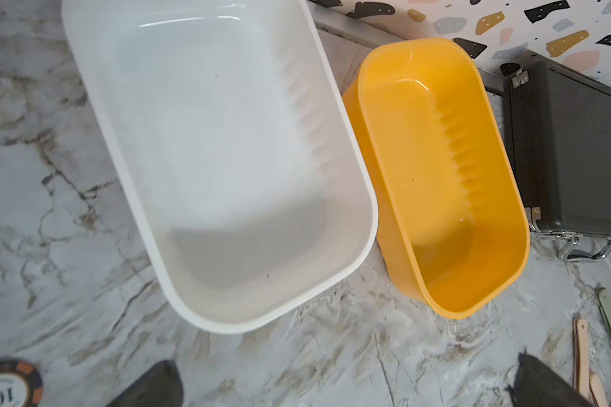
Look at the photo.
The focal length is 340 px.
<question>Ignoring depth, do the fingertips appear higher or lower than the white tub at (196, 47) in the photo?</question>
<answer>lower</answer>
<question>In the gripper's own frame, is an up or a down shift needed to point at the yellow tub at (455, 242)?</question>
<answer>down</answer>
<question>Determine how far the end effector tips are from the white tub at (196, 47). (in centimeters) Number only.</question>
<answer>28.2</answer>
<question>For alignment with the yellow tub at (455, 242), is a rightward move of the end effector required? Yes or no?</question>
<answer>yes</answer>
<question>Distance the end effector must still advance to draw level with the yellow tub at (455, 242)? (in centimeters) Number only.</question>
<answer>26.0</answer>
